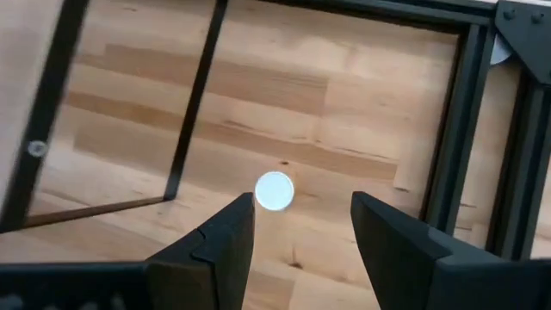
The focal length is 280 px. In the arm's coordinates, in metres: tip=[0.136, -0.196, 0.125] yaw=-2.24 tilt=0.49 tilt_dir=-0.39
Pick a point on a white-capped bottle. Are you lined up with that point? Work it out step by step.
White-capped bottle: pixel (275, 189)
Spot straight below the gripper: (316, 193)
Gap right in the picture: about -0.026 m
Gap up in the picture: about 0.004 m
Picture right, in the arm's axes = (cos(yaw), sin(yaw)) = (cos(-2.24), sin(-2.24)) = (-0.620, -0.784)
Picture up, in the arm's axes = (-sin(yaw), cos(yaw)) = (0.784, -0.620)
Move = gap right * picture right + gap up * picture up = -0.026 * (-0.620, -0.784) + 0.004 * (0.784, -0.620) = (0.019, 0.018) m
Target = tip + move = (0.136, -0.196) + (0.019, 0.018) = (0.155, -0.178) m
Length of the move = sqrt(0.019^2 + 0.018^2) = 0.026 m
Lined up (within 0.02 m)? 0.026 >= 0.02, so no
